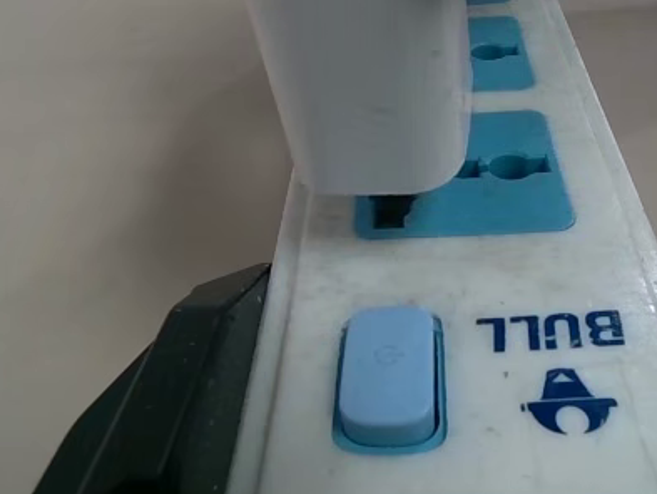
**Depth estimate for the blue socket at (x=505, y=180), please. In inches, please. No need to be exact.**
~4in

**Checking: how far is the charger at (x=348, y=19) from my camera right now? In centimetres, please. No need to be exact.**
~7cm

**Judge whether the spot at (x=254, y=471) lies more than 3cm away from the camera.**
yes

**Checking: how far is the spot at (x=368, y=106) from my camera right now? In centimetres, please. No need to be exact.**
~7cm

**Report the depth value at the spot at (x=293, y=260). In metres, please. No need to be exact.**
~0.10m

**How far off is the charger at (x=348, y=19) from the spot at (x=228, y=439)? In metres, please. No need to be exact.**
~0.05m

